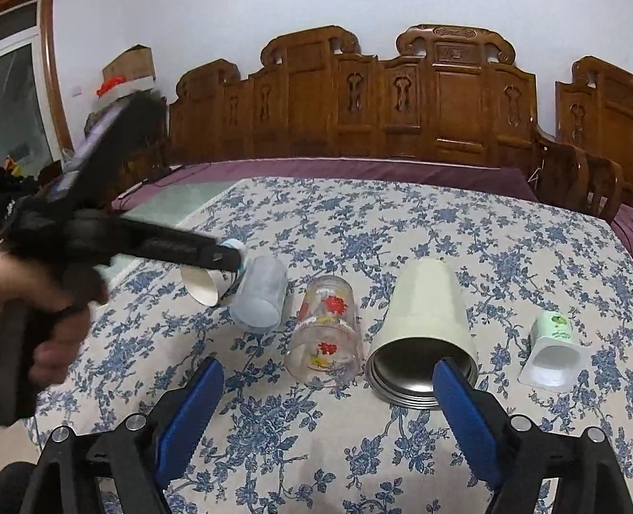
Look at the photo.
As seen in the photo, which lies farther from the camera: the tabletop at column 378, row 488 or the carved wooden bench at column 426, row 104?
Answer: The carved wooden bench
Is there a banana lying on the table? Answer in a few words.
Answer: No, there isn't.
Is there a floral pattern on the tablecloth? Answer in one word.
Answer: Yes
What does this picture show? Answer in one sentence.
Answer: Several cups and cup-like containers lie on a table covered with a blue-and-white floral cloth, with a hand holding a black gripper device at the left, blue-padded gripper jaws in the foreground and carved wooden seating behind.
